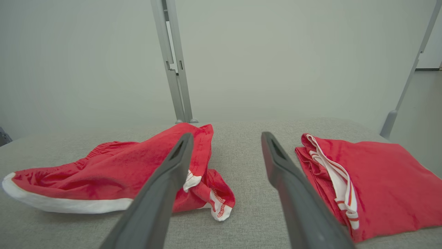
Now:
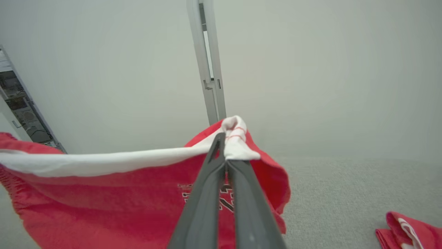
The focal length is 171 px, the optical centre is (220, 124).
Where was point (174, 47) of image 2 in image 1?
[137, 31]
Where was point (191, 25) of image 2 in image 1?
[154, 10]
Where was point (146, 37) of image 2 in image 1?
[108, 20]
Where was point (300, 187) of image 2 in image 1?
[246, 133]
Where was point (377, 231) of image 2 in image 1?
[295, 148]
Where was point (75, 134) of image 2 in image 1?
[28, 125]
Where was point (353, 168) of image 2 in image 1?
[286, 121]
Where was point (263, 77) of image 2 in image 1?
[220, 60]
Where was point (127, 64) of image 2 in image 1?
[89, 47]
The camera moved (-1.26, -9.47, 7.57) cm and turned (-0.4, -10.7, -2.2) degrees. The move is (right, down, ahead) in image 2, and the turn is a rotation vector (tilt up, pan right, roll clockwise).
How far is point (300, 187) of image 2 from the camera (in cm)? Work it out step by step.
In image 1: (246, 133)
Lens distortion: small
Corrected for the turn = (246, 133) rotated by (0.4, 10.7, 2.2) degrees = (280, 134)
Disparity in y = 134 - 187 = -53 px
Pixels from centre = 134 - 124 = 10 px
Depth = (focal length * move down - pixels from centre * move ahead) / disparity = (171 * (-9.47) - 10 * 7.57) / (-53) = (-1619.37 - 75.7) / (-53) = -1695.07 / (-53) = 32.0 cm
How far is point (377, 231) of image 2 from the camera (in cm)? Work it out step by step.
In image 1: (295, 148)
Lens distortion: too large to triangulate
Depth by eye: about 22.3 cm
